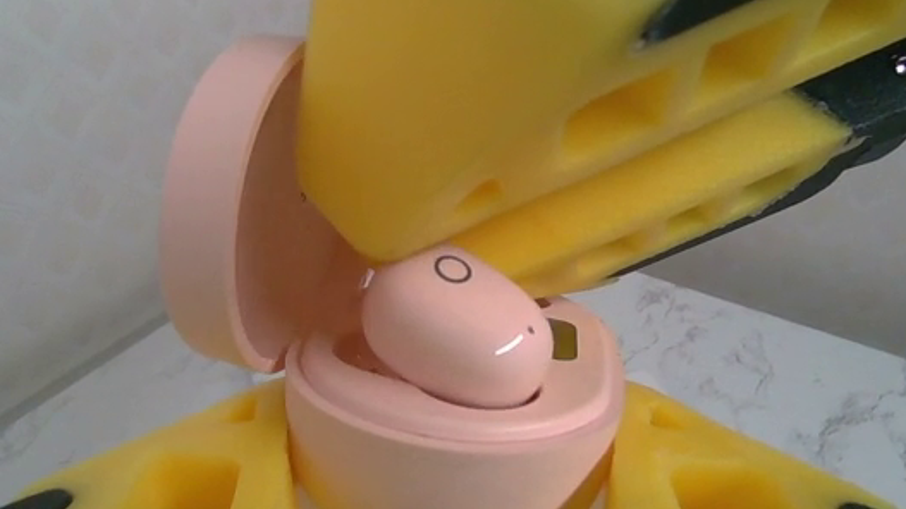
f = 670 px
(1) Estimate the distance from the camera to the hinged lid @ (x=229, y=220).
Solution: 2.4 inches
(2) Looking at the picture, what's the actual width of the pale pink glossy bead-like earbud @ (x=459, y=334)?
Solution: 0.6 inches
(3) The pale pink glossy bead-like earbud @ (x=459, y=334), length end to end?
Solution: 0.8 inches
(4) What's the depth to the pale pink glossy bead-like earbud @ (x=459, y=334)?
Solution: 2.5 inches
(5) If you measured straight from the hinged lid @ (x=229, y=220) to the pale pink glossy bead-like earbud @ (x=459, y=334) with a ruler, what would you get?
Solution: 0.9 inches
